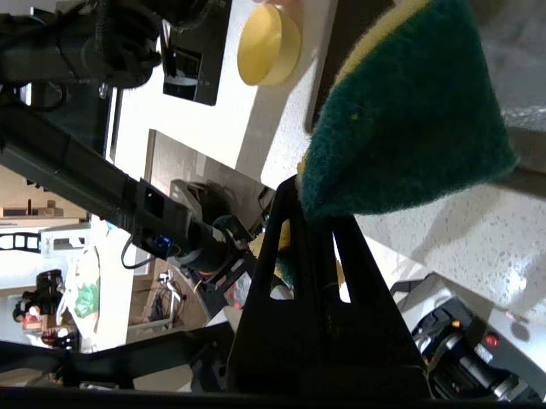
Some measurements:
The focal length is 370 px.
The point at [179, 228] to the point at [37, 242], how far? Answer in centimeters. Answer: 165.0 centimeters
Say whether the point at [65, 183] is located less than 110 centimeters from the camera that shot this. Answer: Yep.
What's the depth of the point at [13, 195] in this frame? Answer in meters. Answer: I'd estimate 3.061 meters.
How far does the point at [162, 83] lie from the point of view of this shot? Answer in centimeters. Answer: 102.3 centimeters.
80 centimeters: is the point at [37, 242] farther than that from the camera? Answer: Yep.
